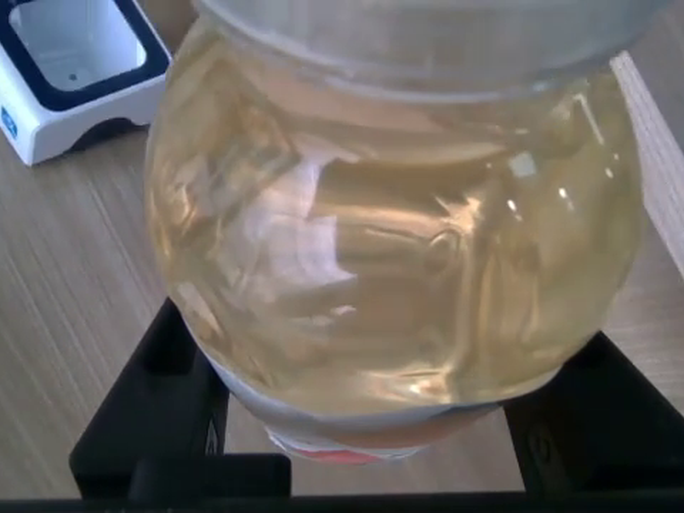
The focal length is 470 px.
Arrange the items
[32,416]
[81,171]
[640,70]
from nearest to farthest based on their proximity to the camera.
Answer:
[640,70], [32,416], [81,171]

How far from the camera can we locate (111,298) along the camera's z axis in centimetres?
31.9

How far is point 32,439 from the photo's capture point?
272 mm

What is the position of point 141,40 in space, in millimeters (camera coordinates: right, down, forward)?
(-137, -148, 310)

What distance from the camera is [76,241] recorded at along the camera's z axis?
1.035 ft

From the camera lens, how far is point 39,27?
0.924 ft

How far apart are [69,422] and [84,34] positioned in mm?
253

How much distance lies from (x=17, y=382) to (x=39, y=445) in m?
0.041

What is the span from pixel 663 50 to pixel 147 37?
314 mm

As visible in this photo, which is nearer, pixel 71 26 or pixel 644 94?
pixel 644 94

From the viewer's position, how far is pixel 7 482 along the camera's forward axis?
261 mm

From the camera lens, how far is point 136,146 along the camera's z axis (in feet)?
1.173

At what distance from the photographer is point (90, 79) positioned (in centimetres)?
29.1

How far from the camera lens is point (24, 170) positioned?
12.14 inches

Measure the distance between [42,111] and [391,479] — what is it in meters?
0.381

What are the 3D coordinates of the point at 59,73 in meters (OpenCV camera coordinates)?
(-0.179, -0.116, 0.282)

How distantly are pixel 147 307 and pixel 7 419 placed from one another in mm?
107

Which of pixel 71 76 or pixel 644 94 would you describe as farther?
pixel 71 76

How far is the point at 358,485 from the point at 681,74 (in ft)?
1.162

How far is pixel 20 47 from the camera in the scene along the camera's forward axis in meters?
0.272

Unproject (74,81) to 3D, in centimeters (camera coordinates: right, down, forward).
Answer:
(-17.1, -11.2, 28.6)

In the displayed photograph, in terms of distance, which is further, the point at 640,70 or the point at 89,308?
the point at 89,308

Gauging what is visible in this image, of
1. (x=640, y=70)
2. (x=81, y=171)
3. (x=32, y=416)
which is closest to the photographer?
(x=640, y=70)
